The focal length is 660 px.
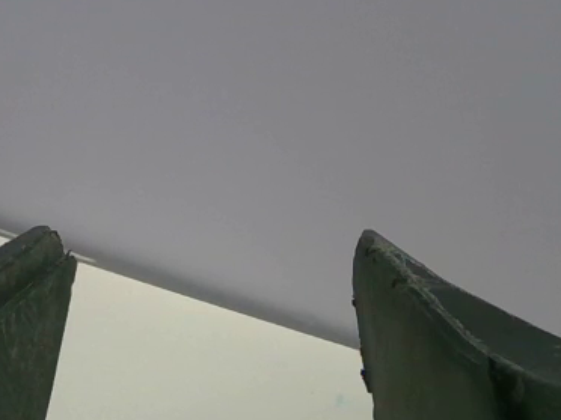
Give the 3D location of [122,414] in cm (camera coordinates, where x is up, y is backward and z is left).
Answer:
(-17.9, -57.7, 13.9)

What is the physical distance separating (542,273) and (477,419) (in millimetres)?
655

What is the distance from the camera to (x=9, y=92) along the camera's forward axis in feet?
1.940

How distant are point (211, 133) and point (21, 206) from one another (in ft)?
0.759

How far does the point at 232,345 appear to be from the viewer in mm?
688

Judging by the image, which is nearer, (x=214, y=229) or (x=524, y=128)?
(x=524, y=128)

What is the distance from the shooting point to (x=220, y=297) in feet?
2.406

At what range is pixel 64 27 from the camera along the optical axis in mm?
548

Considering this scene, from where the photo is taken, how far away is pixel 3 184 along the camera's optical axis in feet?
2.156

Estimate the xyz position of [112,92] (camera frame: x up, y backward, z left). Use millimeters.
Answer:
(108, -585, 155)

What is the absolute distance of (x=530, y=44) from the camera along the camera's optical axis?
0.535m

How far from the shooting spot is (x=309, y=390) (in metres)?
0.680

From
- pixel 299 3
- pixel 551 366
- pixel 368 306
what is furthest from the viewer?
pixel 299 3

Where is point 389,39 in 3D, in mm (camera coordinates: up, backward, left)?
(141, -539, -89)

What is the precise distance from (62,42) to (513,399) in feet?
1.846

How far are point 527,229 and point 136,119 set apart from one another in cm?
38.7

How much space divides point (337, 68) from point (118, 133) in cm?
21.4

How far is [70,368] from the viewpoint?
59.1cm

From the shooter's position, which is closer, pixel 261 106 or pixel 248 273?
pixel 261 106

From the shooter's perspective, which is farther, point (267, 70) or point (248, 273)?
point (248, 273)

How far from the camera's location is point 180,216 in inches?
26.27

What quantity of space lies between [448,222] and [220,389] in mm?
273

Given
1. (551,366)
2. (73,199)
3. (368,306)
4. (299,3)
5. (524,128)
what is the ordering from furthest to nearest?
(73,199) → (524,128) → (299,3) → (368,306) → (551,366)
